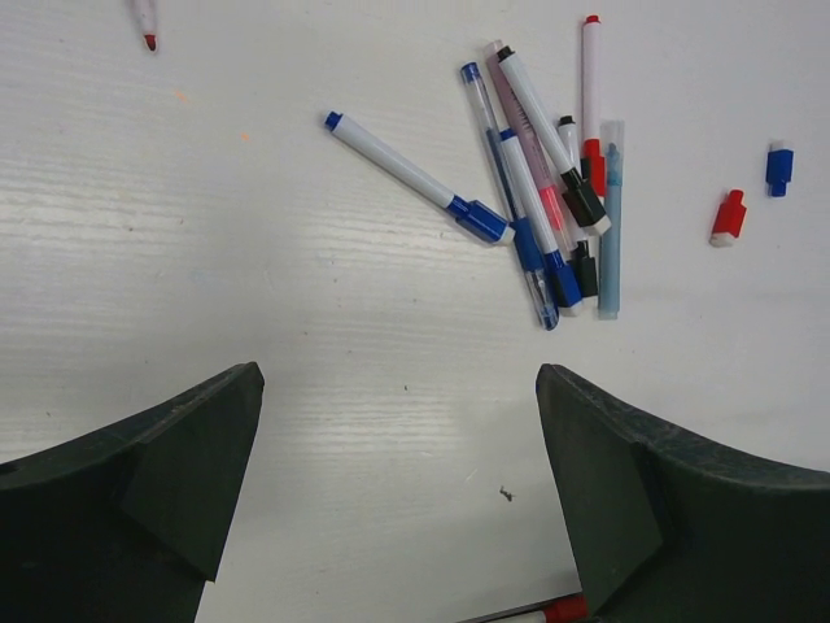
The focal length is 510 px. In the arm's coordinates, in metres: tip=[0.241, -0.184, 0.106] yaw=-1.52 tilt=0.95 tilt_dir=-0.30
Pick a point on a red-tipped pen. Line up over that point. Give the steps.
Red-tipped pen: at (144, 18)
Spot straight below the gripper: (316, 350)
Offset right in the image: about -0.069 m
Offset up in the image: about 0.136 m
Image right, in the arm's axes = (cos(yaw), sin(yaw)) = (cos(-1.52), sin(-1.52)) = (0.051, -0.999)
Image up, in the arm's axes = (-sin(yaw), cos(yaw)) = (0.999, 0.051)
Move = offset right * image right + offset up * image up = -0.069 * (0.051, -0.999) + 0.136 * (0.999, 0.051) = (0.132, 0.076) m
Goal = tip + move = (0.241, -0.184) + (0.132, 0.076) = (0.373, -0.108) m
Distance to move = sqrt(0.132^2 + 0.076^2) = 0.152 m
Lined up to begin with (within 0.02 m)? 0.152 >= 0.02, so no
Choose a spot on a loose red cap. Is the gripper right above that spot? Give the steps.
Loose red cap: at (726, 218)
Spot straight below the gripper: (316, 350)
Offset right in the image: about 0.282 m
Offset up in the image: about 0.079 m
Image right, in the arm's axes = (cos(yaw), sin(yaw)) = (cos(-1.52), sin(-1.52)) = (0.051, -0.999)
Image up, in the arm's axes = (-sin(yaw), cos(yaw)) = (0.999, 0.051)
Move = offset right * image right + offset up * image up = 0.282 * (0.051, -0.999) + 0.079 * (0.999, 0.051) = (0.093, -0.278) m
Goal = tip + move = (0.241, -0.184) + (0.093, -0.278) = (0.334, -0.462) m
Distance to move = sqrt(0.093^2 + (-0.278)^2) = 0.293 m
Lined up (within 0.02 m)? 0.293 >= 0.02, so no
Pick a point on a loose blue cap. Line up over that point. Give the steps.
Loose blue cap: at (778, 166)
Spot straight below the gripper: (316, 350)
Offset right in the image: about 0.340 m
Offset up in the image: about 0.120 m
Image right, in the arm's axes = (cos(yaw), sin(yaw)) = (cos(-1.52), sin(-1.52)) = (0.051, -0.999)
Image up, in the arm's axes = (-sin(yaw), cos(yaw)) = (0.999, 0.051)
Move = offset right * image right + offset up * image up = 0.340 * (0.051, -0.999) + 0.120 * (0.999, 0.051) = (0.137, -0.334) m
Goal = tip + move = (0.241, -0.184) + (0.137, -0.334) = (0.378, -0.518) m
Distance to move = sqrt(0.137^2 + (-0.334)^2) = 0.361 m
Lined up to begin with (within 0.02 m)? 0.361 >= 0.02, so no
